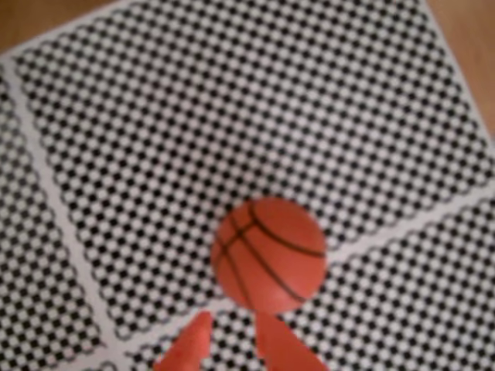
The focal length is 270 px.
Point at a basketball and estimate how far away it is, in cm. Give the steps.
Position in the image: (268, 263)
Edge pixels: (211, 255), (325, 255)
Size in pixels = 325 - 211 = 114 px
True size ~ 6.0 cm
Depth = focal length * true size / size in pixels = 270 * 6.0 / 114 = 14.2 cm
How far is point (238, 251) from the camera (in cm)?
13.7
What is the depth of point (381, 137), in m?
0.194
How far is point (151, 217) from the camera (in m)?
0.192
